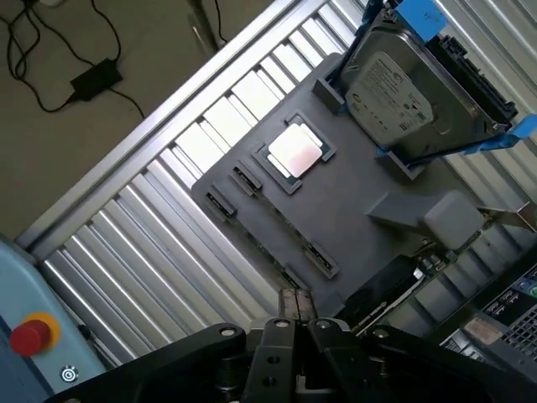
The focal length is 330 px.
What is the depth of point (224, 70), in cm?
34.3
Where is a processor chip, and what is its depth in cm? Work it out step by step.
Position in the image: (295, 149)
Endpoints: (277, 168), (312, 133)
Apparent size = sqrt((312 - 277)^2 + (168 - 133)^2) = 49 px
Real size ≈ 4.8 cm
Depth = focal length * real size / apparent size = 330 * 4.8 / 49 = 32.3 cm
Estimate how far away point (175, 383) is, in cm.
8.8
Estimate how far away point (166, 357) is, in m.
0.089
